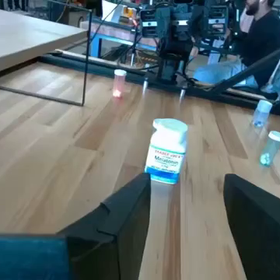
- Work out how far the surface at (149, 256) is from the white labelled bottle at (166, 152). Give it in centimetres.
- 12.9 cm.
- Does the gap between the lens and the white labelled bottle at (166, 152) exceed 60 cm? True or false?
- False.
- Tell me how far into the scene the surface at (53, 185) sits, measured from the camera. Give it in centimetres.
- 32.0 cm.
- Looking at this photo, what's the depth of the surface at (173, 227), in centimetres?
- 28.8 cm.
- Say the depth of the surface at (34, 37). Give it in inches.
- 12.8 in.
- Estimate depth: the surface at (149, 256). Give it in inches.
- 9.9 in.
